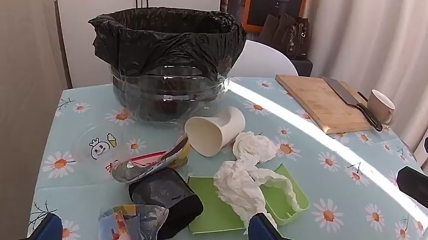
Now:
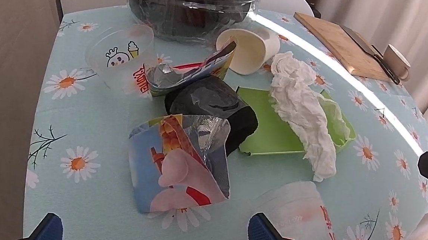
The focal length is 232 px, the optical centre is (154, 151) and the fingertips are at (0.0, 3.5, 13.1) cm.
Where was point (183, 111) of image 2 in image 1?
[140, 200]
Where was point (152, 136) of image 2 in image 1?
[112, 221]
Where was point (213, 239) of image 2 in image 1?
out of view
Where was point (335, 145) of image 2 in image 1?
[278, 219]
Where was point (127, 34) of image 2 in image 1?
[113, 118]
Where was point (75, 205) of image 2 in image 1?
out of view
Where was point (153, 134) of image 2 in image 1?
[112, 220]
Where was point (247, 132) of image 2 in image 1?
[194, 215]
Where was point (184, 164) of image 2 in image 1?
out of view
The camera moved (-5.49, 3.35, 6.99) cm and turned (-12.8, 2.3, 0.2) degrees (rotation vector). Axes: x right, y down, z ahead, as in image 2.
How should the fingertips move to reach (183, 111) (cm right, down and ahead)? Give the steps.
In image 1: (140, 200)
Lens distortion: small
With the camera's turn undone = (140, 200) rotated by (12.8, -2.3, -0.2) degrees = (131, 148)
Disparity in x = 131 - 183 = -52 px
Pixels from centre = 131 - 154 = -23 px
Depth = (focal length * move right - pixels from centre * move ahead) / disparity = (232 * (-5.49) - (-23) * 6.99) / (-52) = (-1273.68 - (-160.77)) / (-52) = -1112.91 / (-52) = 21.4 cm
Right of the camera = (x - centre x) * depth / focal length = (183 - 154) * 21.4 / 232 = 2.7 cm
Down from the camera = (y - centre y) * depth / focal length = (111 - 151) * 21.4 / 232 = -3.7 cm
Offset = (right, down, depth) - fingertips = (2.7, -3.7, 21.4) - (0.0, 3.5, 13.1) = (2.7, -7.2, 8.3) cm
Would closing now pinch that exact spot? no
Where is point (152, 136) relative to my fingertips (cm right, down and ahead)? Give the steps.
In image 1: (112, 221)
Lens distortion: small
With the camera's turn undone = (112, 221) rotated by (12.8, -2.3, -0.2) degrees = (104, 168)
Disparity in x = 104 - 152 = -48 px
Pixels from centre = 104 - 154 = -50 px
Depth = (focal length * move right - pixels from centre * move ahead) / disparity = (232 * (-5.49) - (-50) * 6.99) / (-48) = (-1273.68 - (-349.5)) / (-48) = -924.18 / (-48) = 19.3 cm
Right of the camera = (x - centre x) * depth / focal length = (152 - 154) * 19.3 / 232 = -0.2 cm
Down from the camera = (y - centre y) * depth / focal length = (136 - 151) * 19.3 / 232 = -1.2 cm
Offset = (right, down, depth) - fingertips = (-0.2, -1.2, 19.3) - (0.0, 3.5, 13.1) = (-0.2, -4.7, 6.2) cm
Would closing now pinch that exact spot? no
